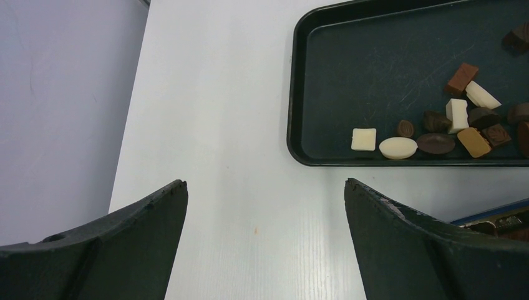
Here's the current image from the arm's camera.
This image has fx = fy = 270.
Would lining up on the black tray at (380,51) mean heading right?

yes

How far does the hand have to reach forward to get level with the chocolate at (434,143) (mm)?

approximately 113 mm

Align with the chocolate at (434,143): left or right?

right

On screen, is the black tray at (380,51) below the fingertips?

no

